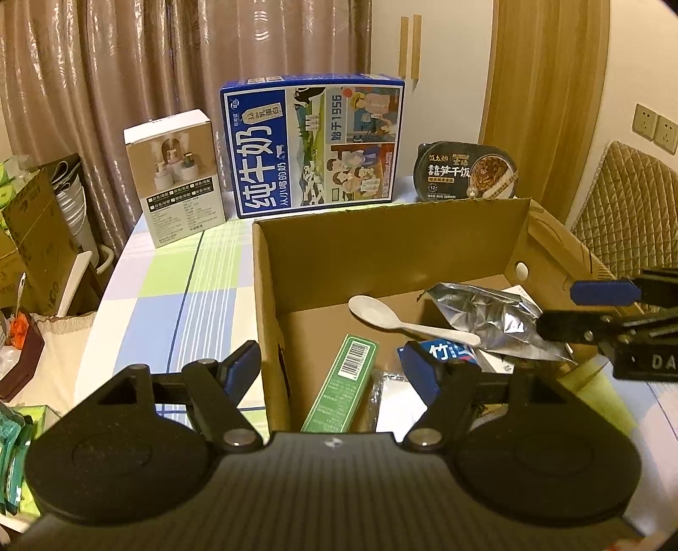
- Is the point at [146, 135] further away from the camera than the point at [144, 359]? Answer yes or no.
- Yes.
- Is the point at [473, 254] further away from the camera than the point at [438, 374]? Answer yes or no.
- Yes.
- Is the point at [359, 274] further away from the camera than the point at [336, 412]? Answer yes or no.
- Yes.
